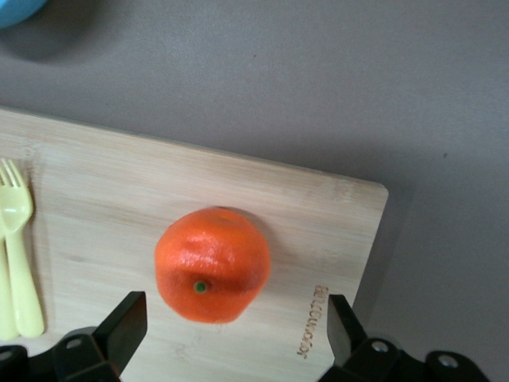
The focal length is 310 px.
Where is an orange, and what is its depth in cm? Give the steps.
Location: (212, 265)
Opposite edges: (171, 308), (248, 221)
Size in pixels = sqrt((248 - 171)^2 + (308 - 221)^2) = 116 px
Actual size: about 7.3 cm
Distance from the camera = focal length * actual size / size in pixels = 310 * 7.3 / 116 = 19.5 cm
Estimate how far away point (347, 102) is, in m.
0.213
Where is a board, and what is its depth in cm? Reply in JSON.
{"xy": [104, 207], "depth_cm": 23.3}
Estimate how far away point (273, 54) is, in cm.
20.9
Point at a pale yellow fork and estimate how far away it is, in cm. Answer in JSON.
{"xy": [17, 247], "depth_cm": 24.2}
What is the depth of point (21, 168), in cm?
23.1
